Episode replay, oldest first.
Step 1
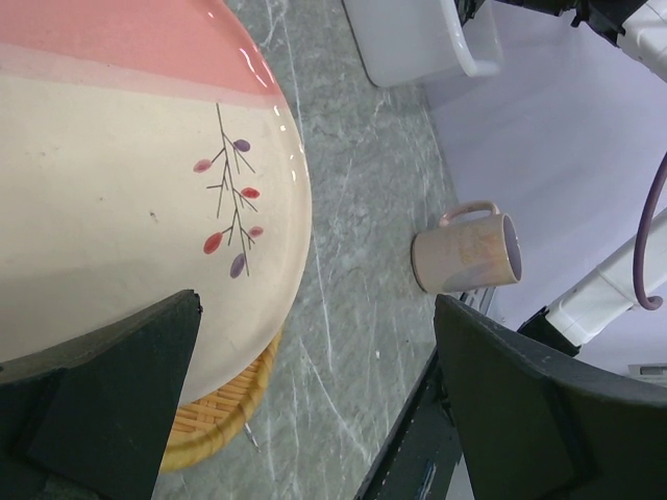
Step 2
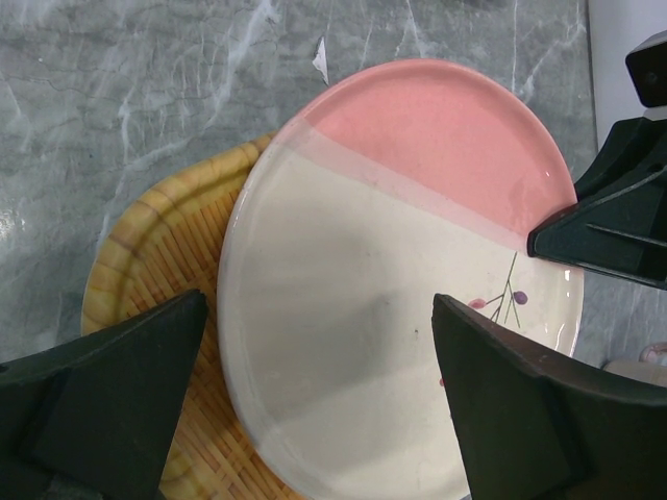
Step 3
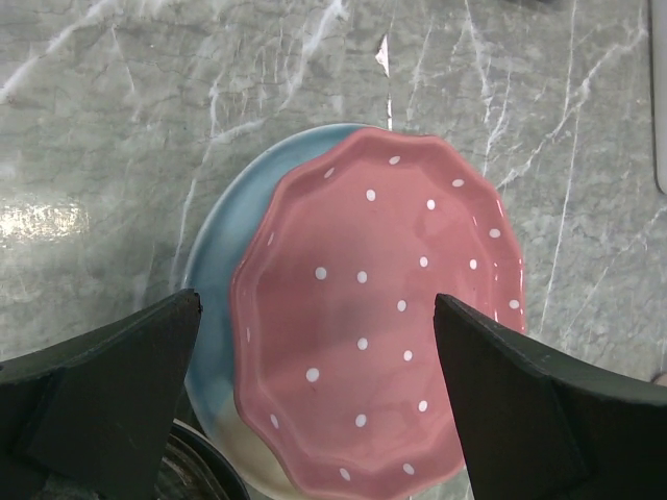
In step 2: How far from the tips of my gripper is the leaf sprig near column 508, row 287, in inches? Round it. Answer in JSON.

{"estimate_in": 5}

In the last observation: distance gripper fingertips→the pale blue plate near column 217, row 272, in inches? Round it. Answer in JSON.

{"estimate_in": 3}

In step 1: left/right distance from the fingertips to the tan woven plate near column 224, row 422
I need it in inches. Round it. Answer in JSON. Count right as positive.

{"right_in": -2}

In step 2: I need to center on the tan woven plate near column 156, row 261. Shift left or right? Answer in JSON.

{"estimate": "left"}

